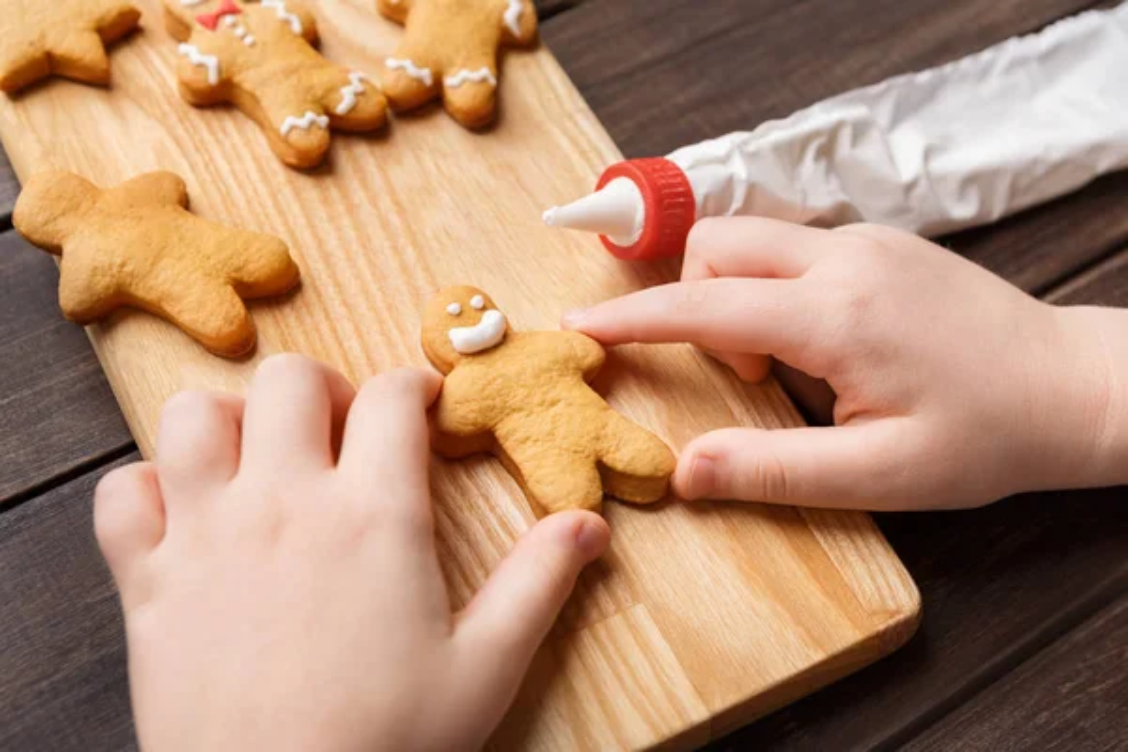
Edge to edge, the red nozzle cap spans 2.5 cm.
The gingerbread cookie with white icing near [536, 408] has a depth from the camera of 37.4 cm.
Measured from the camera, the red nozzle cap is 39.9 cm away.
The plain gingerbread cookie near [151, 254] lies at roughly 38.7 cm from the camera.
